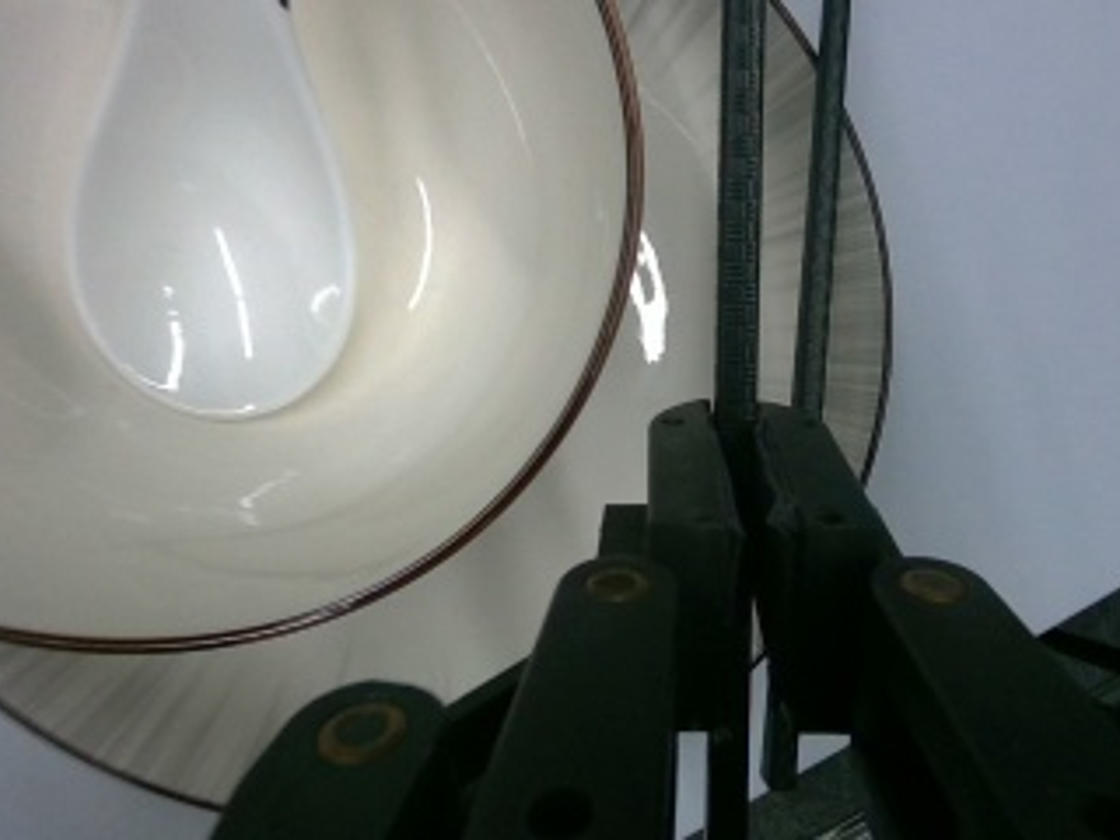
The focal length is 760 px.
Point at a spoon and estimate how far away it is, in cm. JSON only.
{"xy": [211, 239], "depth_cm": 12.2}
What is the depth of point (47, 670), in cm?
12.9
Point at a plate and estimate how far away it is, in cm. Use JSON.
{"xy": [176, 715], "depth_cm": 13.8}
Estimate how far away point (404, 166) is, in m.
0.132
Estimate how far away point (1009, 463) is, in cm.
19.6
